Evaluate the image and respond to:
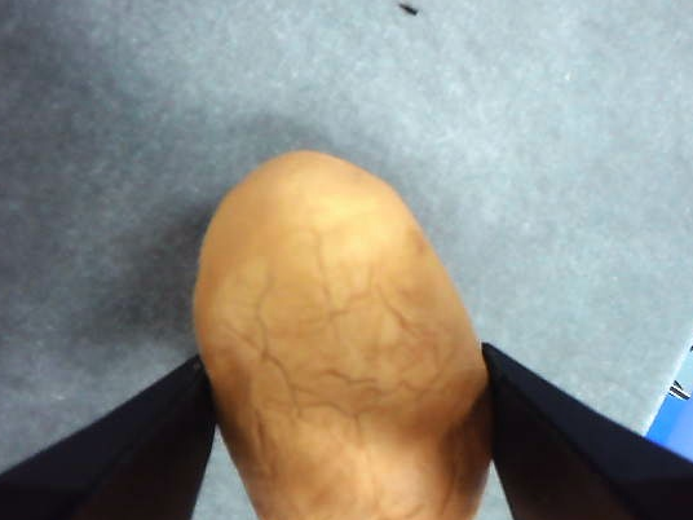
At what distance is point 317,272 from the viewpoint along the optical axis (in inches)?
4.06

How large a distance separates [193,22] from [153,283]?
67 millimetres

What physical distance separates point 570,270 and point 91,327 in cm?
13.2

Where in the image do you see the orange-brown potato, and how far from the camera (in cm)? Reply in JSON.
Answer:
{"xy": [340, 349], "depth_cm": 10.2}

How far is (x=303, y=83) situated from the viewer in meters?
0.15

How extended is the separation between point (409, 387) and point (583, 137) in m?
0.10

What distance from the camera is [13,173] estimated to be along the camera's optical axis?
0.14m

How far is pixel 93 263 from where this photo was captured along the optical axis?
147mm

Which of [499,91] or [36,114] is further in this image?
[499,91]

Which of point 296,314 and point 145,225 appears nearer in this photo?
point 296,314

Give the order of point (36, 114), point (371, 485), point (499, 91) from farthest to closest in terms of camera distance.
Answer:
point (499, 91) > point (36, 114) > point (371, 485)

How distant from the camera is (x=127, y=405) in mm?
102

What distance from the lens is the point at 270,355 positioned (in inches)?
4.06

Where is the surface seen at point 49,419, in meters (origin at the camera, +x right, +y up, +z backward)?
(-0.074, -0.040, -0.148)

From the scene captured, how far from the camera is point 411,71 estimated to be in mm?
159

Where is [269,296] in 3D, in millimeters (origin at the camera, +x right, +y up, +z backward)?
(-14, -7, -104)

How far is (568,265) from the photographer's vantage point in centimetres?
17.1

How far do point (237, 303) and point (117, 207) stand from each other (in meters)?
0.06
